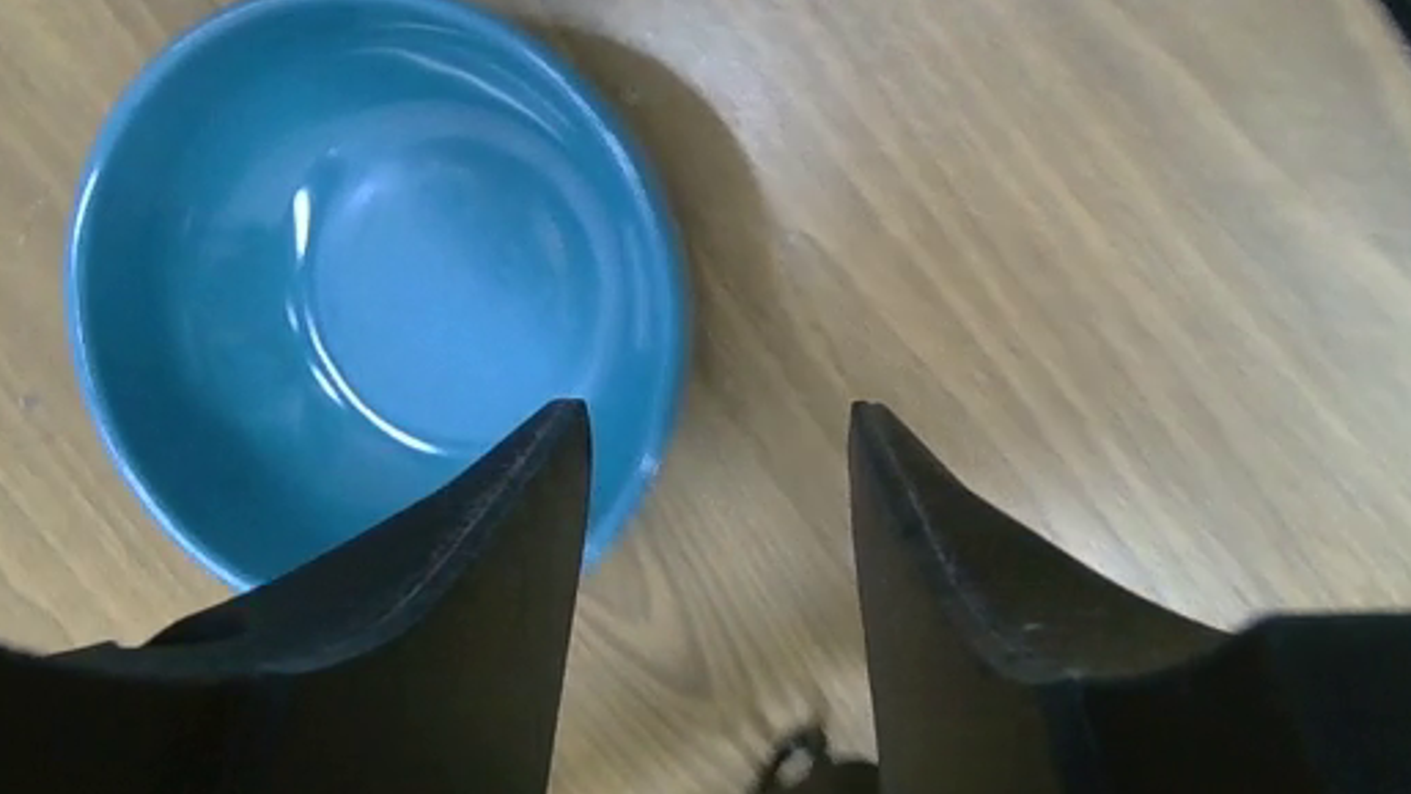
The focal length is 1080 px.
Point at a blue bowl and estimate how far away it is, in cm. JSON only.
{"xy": [366, 229], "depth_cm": 22.5}
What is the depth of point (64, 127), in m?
0.240
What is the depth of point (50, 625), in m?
0.262
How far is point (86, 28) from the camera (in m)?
0.236
